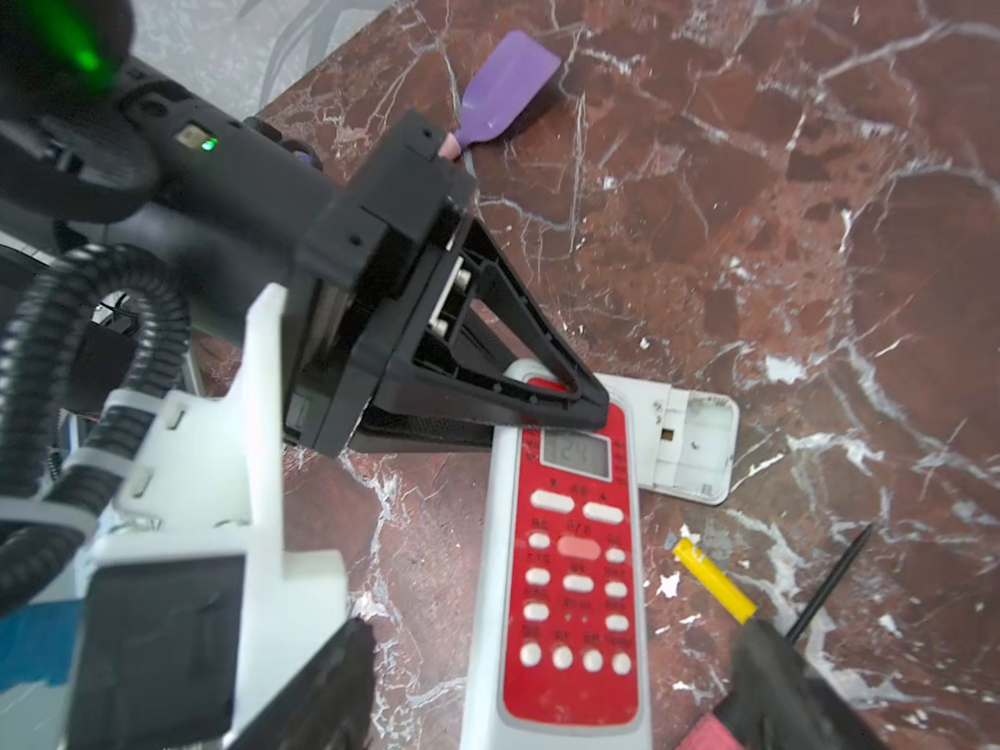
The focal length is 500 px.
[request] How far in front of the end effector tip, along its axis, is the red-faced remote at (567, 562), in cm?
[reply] 4.4 cm more.
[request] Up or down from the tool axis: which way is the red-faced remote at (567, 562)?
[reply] Shift down.
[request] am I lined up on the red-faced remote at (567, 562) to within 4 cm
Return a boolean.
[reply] true
